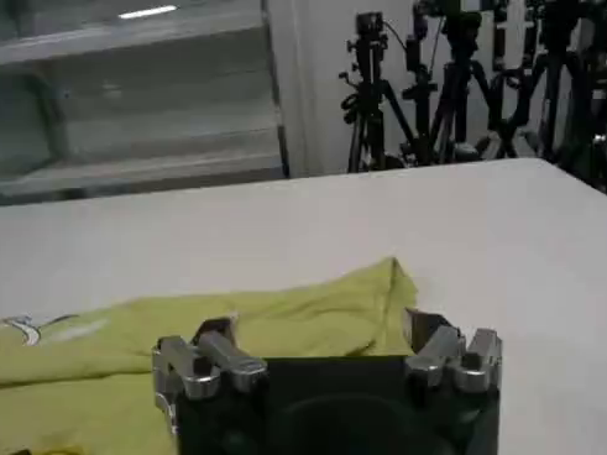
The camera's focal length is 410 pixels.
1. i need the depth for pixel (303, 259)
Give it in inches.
16.9 in
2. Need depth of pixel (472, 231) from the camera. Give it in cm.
43.7 cm
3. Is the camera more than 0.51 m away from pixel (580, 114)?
yes
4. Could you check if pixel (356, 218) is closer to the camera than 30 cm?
no
